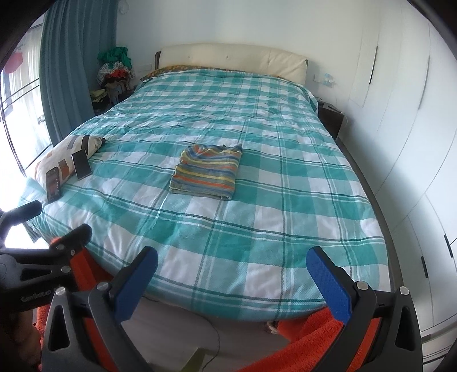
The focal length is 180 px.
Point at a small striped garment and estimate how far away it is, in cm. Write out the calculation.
Position in the image: (208, 172)
Edge pixels: (177, 164), (237, 172)
Size in pixels = √((237 − 177)² + (172 − 164)²) = 61 px
Physical size ≈ 19.7 cm
Distance = focal length × physical size / size in pixels = 180 × 19.7 / 61 = 58.1 cm
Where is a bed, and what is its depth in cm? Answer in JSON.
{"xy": [286, 229], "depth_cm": 42.0}
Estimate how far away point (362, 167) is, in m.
1.392
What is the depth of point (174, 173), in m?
0.525
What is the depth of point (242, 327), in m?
0.596
